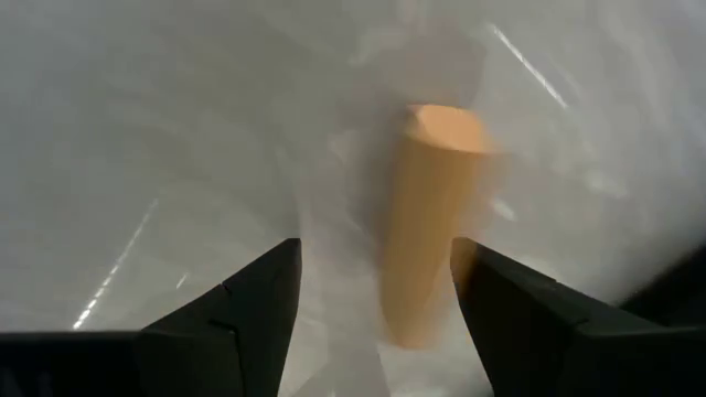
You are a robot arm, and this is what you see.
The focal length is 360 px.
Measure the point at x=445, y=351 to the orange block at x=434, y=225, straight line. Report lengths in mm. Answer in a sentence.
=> Taking depth into account, the point at x=445, y=351 and the orange block at x=434, y=225 are 82 mm apart.
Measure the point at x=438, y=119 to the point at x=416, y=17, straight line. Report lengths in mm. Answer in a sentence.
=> Taking depth into account, the point at x=438, y=119 and the point at x=416, y=17 are 27 mm apart.
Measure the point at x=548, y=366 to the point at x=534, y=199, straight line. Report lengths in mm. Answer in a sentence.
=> Taking depth into account, the point at x=548, y=366 and the point at x=534, y=199 are 69 mm apart.
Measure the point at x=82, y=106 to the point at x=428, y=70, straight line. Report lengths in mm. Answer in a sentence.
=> Taking depth into account, the point at x=82, y=106 and the point at x=428, y=70 are 92 mm apart.
